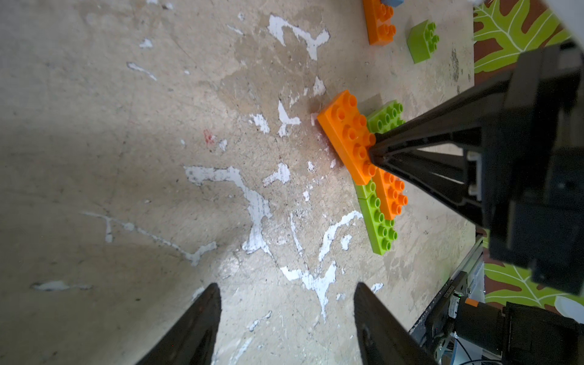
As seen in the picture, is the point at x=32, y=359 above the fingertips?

No

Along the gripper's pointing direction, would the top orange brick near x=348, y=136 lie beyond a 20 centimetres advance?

No

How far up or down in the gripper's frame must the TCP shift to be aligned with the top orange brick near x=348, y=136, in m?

0.047 metres up

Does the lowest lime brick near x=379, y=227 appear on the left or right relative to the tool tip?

Right

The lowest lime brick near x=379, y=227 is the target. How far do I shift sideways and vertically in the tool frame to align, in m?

0.087 metres right, 0.039 metres down

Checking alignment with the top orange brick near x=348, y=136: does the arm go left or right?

Right

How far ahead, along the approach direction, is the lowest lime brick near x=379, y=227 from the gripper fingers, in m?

0.094 metres

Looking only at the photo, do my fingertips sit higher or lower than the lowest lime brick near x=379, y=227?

Lower

